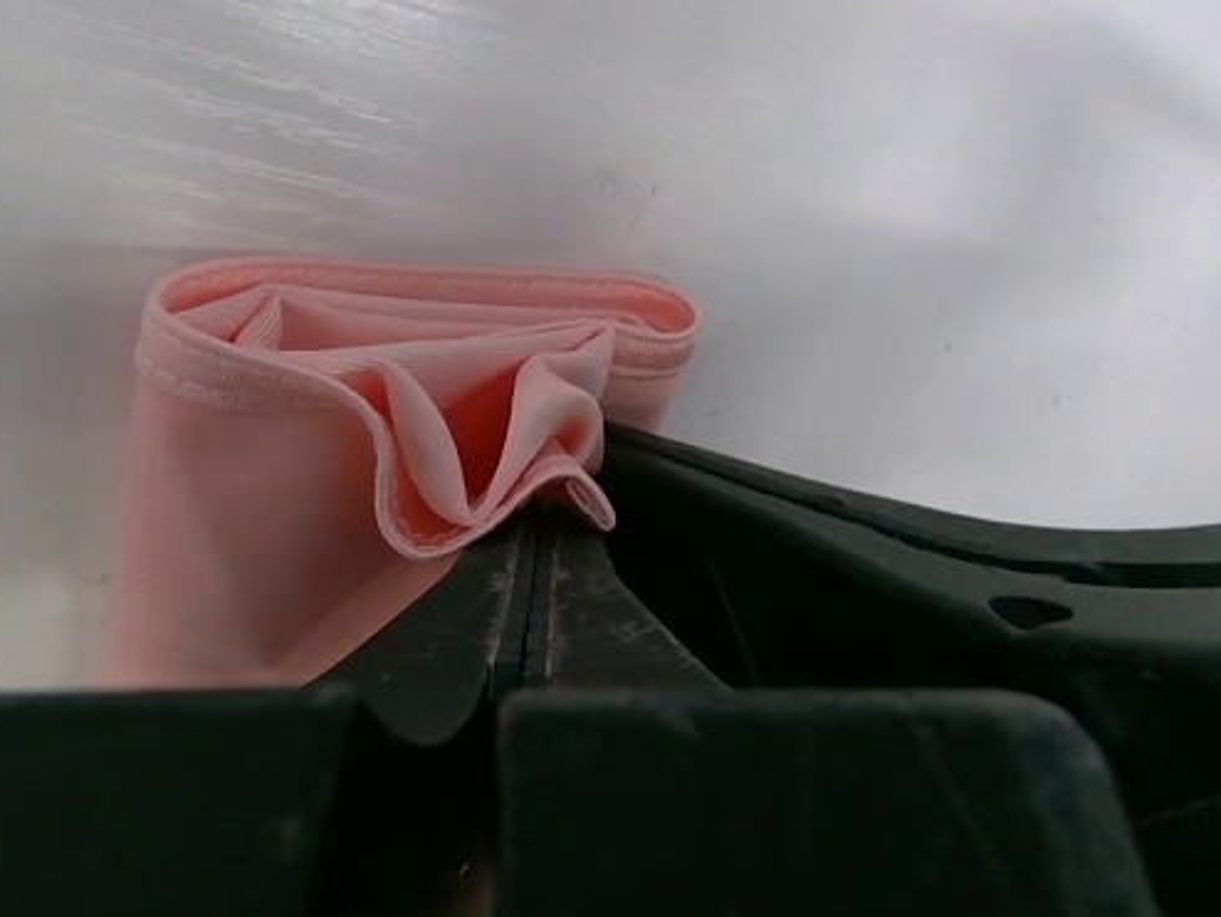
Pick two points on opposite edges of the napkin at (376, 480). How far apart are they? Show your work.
Physical size ≈ 6.1 cm
Opposite edges: (125, 467), (601, 493)
Size in the image = √((601 - 125)² + (493 - 467)²) = 477 px
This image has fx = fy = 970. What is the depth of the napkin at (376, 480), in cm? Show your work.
Depth = focal length × physical size / size in the image = 970 × 6.1 / 477 = 12.4 cm
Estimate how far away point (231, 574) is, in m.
0.13
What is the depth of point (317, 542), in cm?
12.9
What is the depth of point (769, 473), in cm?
14.7
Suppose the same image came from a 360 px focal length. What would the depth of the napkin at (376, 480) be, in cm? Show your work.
Depth = focal length × physical size / size in the image = 360 × 6.1 / 477 = 4.6 cm
